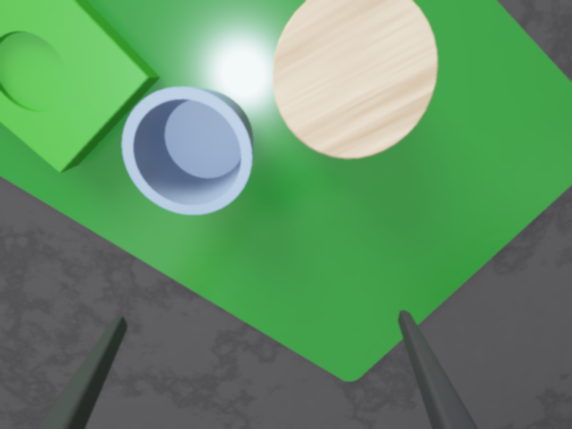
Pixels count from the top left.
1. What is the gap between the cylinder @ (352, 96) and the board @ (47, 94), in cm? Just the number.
5.2
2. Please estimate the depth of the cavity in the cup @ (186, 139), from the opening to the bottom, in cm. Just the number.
3.5
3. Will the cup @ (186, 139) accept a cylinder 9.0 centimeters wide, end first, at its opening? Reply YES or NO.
NO.
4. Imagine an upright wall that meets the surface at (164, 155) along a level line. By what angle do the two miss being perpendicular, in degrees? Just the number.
86
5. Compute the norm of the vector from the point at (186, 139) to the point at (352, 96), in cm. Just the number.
8.5
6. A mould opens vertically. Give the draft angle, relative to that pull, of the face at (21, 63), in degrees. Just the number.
90
